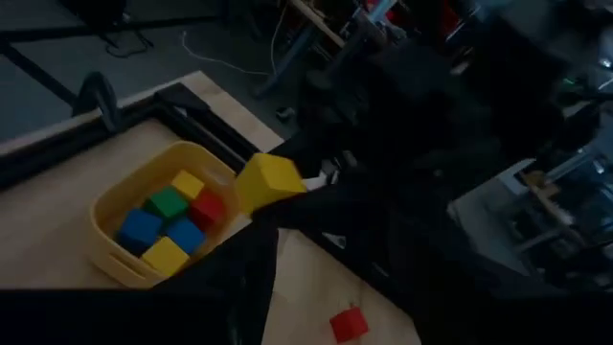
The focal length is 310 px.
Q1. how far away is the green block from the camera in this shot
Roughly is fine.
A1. It's 31 centimeters away.

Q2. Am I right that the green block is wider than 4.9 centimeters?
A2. No

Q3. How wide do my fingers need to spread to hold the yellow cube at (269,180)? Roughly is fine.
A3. Approximately 4 centimeters.

